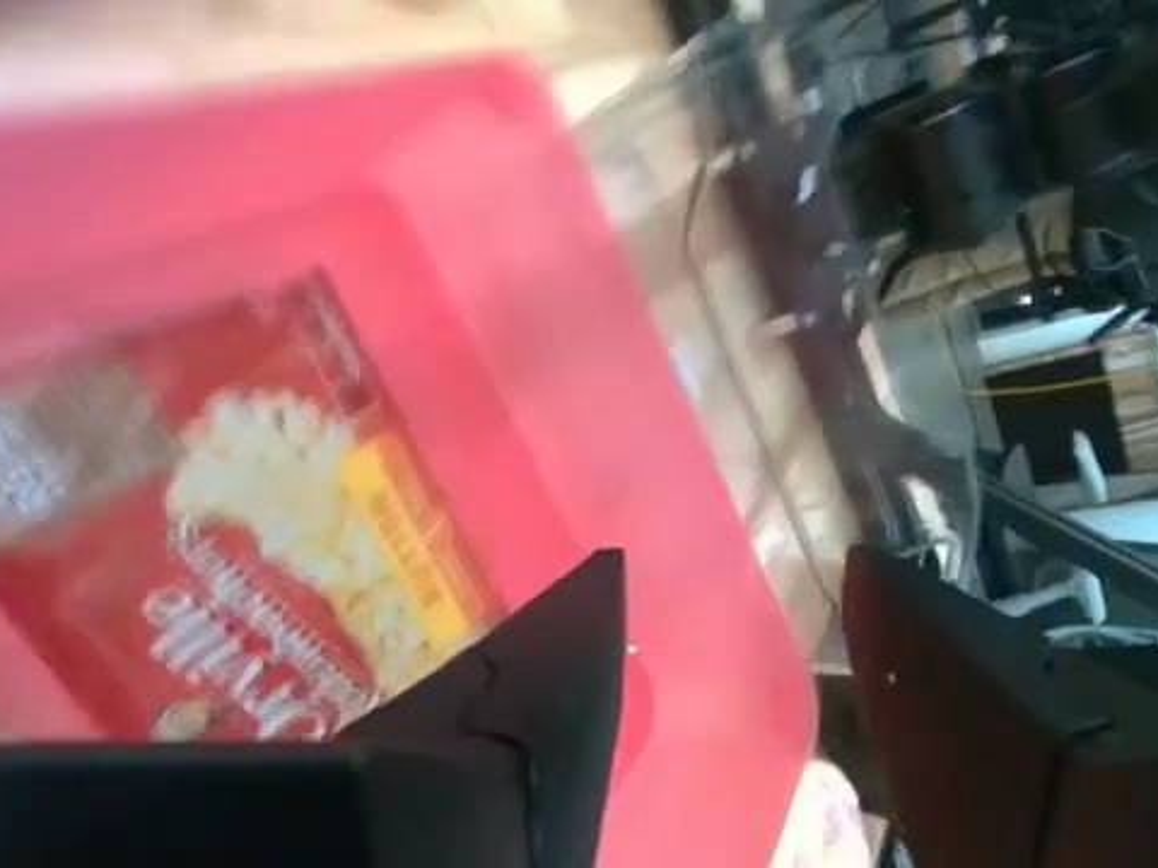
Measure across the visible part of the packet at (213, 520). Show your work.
True size ≈ 10.1 cm
Endpoints: (20, 624), (401, 420)
Size in the image = √((401 − 20)² + (624 − 420)²) = 432 px
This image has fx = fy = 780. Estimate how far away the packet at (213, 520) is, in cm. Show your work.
Distance = focal length × true size ÷ size in the image = 780 × 10.1 ÷ 432 = 18.2 cm
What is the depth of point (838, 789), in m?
0.393
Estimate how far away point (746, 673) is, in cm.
30.5
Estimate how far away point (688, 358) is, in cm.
40.8
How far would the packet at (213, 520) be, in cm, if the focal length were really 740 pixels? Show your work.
Distance = focal length × true size ÷ size in the image = 740 × 10.1 ÷ 432 = 17.3 cm
